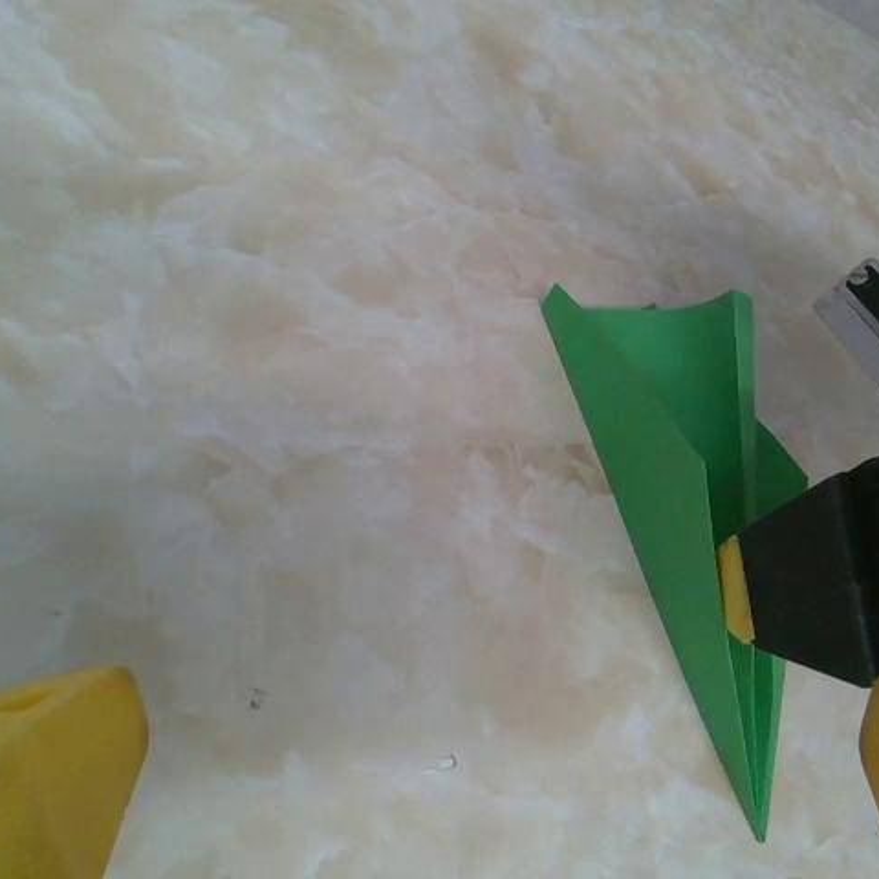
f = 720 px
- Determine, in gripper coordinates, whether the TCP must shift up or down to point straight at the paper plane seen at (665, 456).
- Down
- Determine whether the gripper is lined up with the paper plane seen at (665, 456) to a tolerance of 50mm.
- Nope
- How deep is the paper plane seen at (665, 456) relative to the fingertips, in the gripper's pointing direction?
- 154mm
